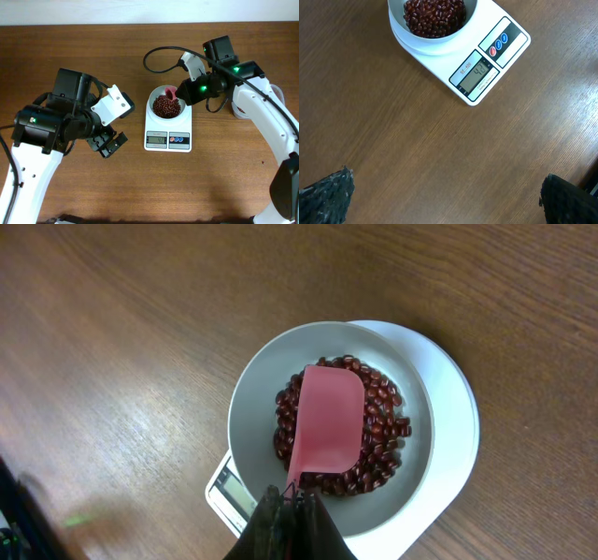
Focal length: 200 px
Query: does the gripper need to shift left to line up with the display near x=476, y=74
Yes or no?
Result: No.
Query: How deep is the display near x=476, y=74 relative to the fingertips, in the gripper's pointing direction, in cm? Tell me briefly.
Result: Close to 25.1 cm.
